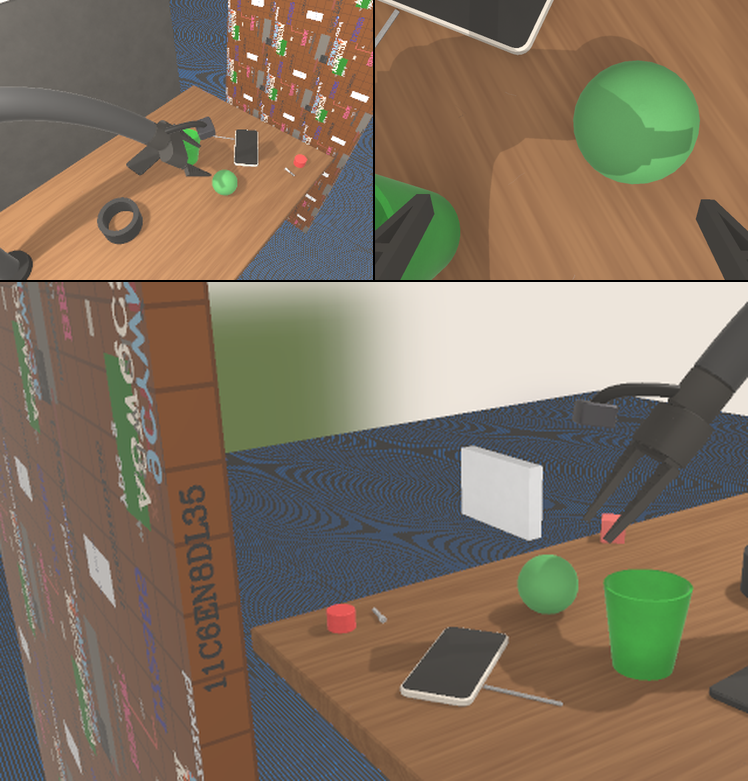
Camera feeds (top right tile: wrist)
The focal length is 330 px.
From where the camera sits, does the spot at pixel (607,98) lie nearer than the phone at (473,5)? Yes
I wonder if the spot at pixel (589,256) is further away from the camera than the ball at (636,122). Yes
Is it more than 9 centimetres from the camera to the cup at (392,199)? Yes
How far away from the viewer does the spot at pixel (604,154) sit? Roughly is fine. 16 centimetres
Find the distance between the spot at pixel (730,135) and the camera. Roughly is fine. 21 centimetres
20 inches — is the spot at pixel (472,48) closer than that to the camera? Yes
